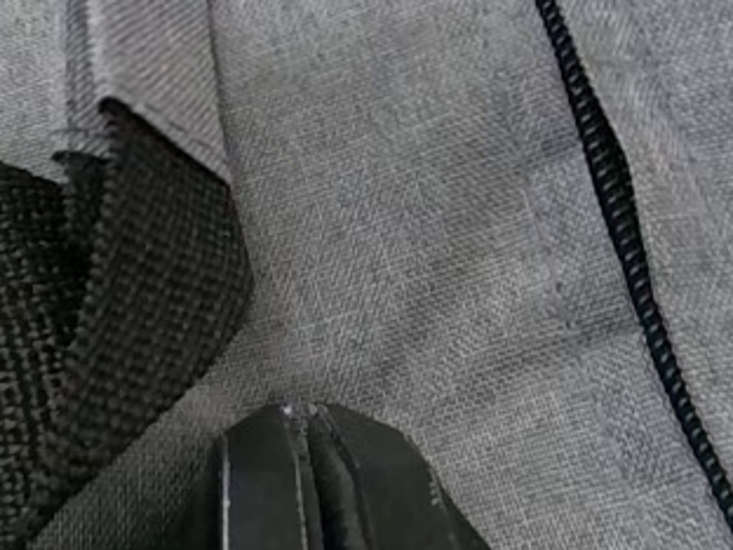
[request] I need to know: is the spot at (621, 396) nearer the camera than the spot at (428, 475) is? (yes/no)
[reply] No
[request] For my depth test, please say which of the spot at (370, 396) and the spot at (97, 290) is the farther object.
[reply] The spot at (370, 396)
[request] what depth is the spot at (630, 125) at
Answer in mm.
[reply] 102 millimeters
